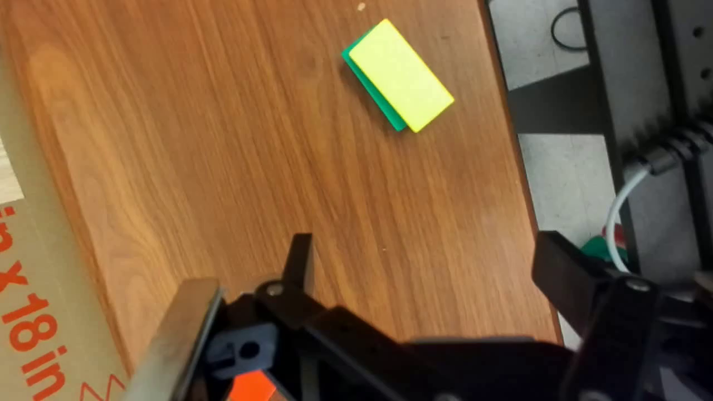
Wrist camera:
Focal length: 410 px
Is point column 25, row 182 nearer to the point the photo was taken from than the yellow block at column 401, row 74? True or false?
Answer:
false
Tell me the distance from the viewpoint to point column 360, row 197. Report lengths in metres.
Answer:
Somewhere near 0.292 m.
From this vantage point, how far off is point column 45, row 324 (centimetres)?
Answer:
Point column 45, row 324 sits about 29.7 cm away.
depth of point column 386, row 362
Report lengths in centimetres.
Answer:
Depth: 8.1 cm.
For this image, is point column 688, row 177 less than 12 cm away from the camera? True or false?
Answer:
false
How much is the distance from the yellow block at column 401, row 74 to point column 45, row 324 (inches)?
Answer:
12.1 in
